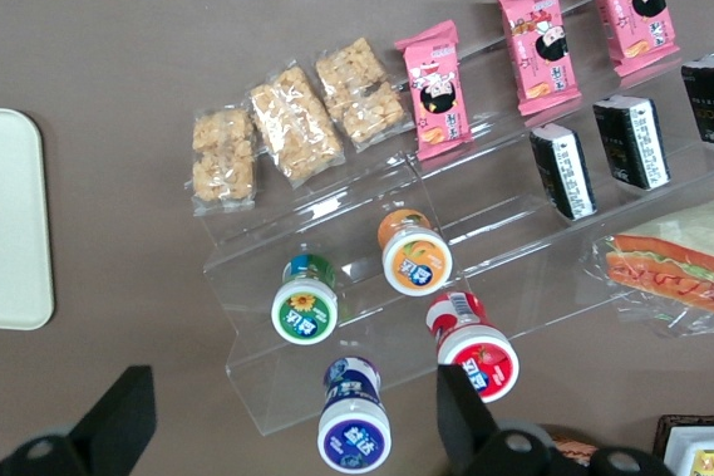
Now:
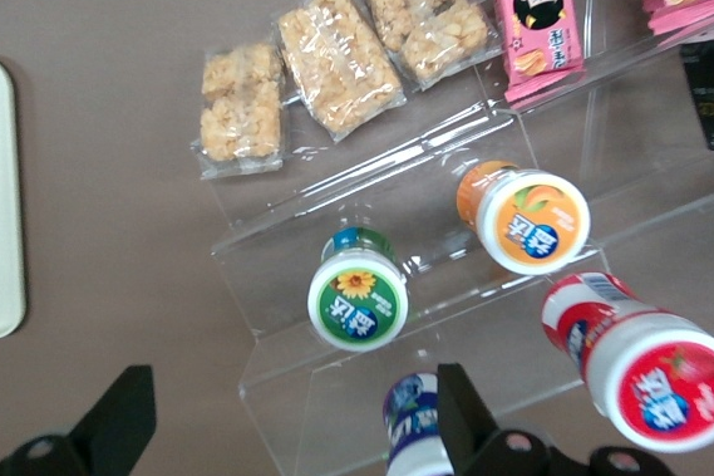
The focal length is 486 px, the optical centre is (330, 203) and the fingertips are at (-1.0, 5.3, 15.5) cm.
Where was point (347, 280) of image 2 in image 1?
[297, 299]
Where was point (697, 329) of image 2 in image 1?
[495, 335]
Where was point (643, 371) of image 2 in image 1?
[463, 359]
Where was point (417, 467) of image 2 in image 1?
[337, 415]
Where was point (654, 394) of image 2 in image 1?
[469, 372]
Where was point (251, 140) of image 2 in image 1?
[231, 187]
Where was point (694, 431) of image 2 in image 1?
[492, 391]
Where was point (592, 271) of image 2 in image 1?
[458, 292]
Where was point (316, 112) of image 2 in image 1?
[280, 164]
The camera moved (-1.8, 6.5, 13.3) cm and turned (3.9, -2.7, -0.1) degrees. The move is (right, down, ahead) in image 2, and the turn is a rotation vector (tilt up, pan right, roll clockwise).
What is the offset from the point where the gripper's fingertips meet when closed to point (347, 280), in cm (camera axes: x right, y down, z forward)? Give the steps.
Match in image 1: (297, 299)
Lens distortion: small
With the camera's turn undone = (297, 299) rotated by (-3.9, 2.7, 0.1) degrees = (319, 334)
Disparity in y = 334 − 280 = 54 px
Pixels from centre = 334 − 203 = 131 px
Depth = (focal length × move down − pixels from centre × move ahead) ÷ disparity = (486 × 6.5 − 131 × 13.3) ÷ 54 = (3159 − 1742.3) ÷ 54 = 1416.7 ÷ 54 = 26.2 cm
Right of the camera = (x − centre x) × depth ÷ focal length = (347 − 330) × 26.2 ÷ 486 = 0.9 cm
Down from the camera = (y − centre y) × depth ÷ focal length = (280 − 203) × 26.2 ÷ 486 = 4.2 cm
Offset = (right, down, depth) − fingertips = (0.9, 4.2, 26.2) − (-1.0, 5.3, 15.5) = (1.9, -1.1, 10.7) cm
If I closed now, would that point be between the fingertips? no
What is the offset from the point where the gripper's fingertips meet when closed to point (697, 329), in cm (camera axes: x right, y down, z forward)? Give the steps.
Match in image 1: (495, 335)
Lens distortion: small
With the camera's turn undone = (495, 335) rotated by (-3.9, 2.7, 0.1) degrees = (525, 374)
Disparity in x = 525 − 697 = -172 px
Pixels from centre = 525 − 330 = 195 px
Depth = (focal length × move right − pixels from centre × move ahead) ÷ disparity = (486 × (-1.8) − 195 × 13.3) ÷ (-172) = (-874.8 − 2593.5) ÷ (-172) = -3468.3 ÷ (-172) = 20.2 cm
Right of the camera ≈ 15.5 cm
Down from the camera ≈ 5.3 cm
Offset = (right, down, depth) − fingertips = (15.5, 5.3, 20.2) − (-1.0, 5.3, 15.5) = (16.5, 0.0, 4.7) cm
If I closed now, would that point be between the fingertips? no
